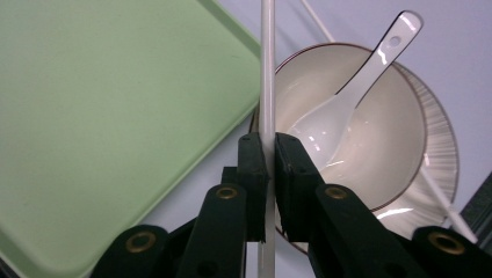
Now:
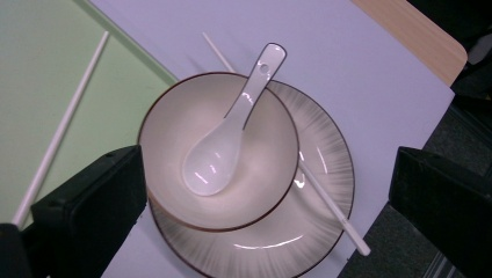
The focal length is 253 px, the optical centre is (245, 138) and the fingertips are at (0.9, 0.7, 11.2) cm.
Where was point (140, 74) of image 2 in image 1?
[225, 41]
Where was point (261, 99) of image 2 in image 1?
[384, 75]
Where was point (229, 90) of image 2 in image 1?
[343, 64]
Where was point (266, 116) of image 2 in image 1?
[383, 95]
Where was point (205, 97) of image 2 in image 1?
[316, 71]
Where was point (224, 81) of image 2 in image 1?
[344, 53]
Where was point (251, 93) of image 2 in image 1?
[374, 68]
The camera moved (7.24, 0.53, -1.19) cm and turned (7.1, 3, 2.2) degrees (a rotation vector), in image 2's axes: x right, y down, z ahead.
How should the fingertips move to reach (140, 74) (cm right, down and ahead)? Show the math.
Match in image 1: (225, 41)
Lens distortion: small
With the camera's turn undone = (225, 41) rotated by (-7.1, -3, -2.2) degrees = (210, 76)
Shift in x = 210 - 140 = 70 px
Pixels from centre = 210 - 245 = -35 px
Depth = (focal length * move right - pixels from centre * move ahead) / shift = (253 * 7.24 - (-35) * (-1.19)) / 70 = (1831.72 - 41.65) / 70 = 1790.07 / 70 = 25.6 cm
Right of the camera = (x - centre x) * depth / focal length = (140 - 245) * 25.6 / 253 = -10.6 cm
Down from the camera = (y - centre y) * depth / focal length = (74 - 138) * 25.6 / 253 = -6.5 cm
Offset = (right, down, depth) - fingertips = (-10.6, -6.5, 25.6) - (0.9, 0.7, 11.2) = (-11.5, -7.2, 14.4) cm
Is that point where the fingertips would close? no
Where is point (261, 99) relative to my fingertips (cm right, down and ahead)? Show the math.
Match in image 1: (384, 75)
Lens distortion: small
With the camera's turn undone = (384, 75) rotated by (-7.1, -3, -2.2) degrees = (362, 104)
Shift in x = 362 - 261 = 101 px
Pixels from centre = 362 - 245 = 117 px
Depth = (focal length * move right - pixels from centre * move ahead) / shift = (253 * 7.24 - 117 * (-1.19)) / 101 = (1831.72 - (-139.23)) / 101 = 1970.95 / 101 = 19.5 cm
Right of the camera = (x - centre x) * depth / focal length = (261 - 245) * 19.5 / 253 = 1.2 cm
Down from the camera = (y - centre y) * depth / focal length = (99 - 138) * 19.5 / 253 = -3.0 cm
Offset = (right, down, depth) - fingertips = (1.2, -3.0, 19.5) - (0.9, 0.7, 11.2) = (0.3, -3.7, 8.3) cm
Is that point where the fingertips would close? no
